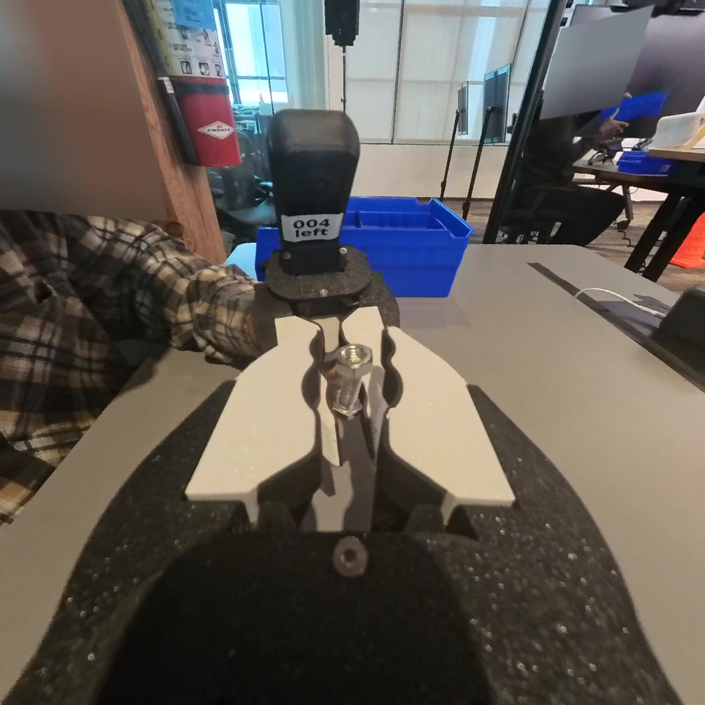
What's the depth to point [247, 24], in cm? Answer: 350.4 cm
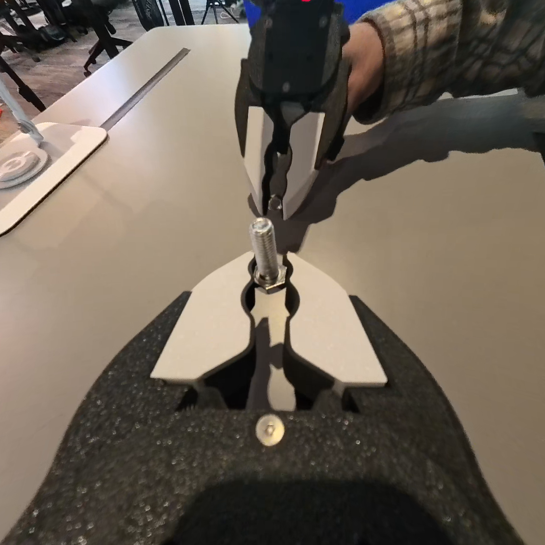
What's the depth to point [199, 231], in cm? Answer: 24.6 cm
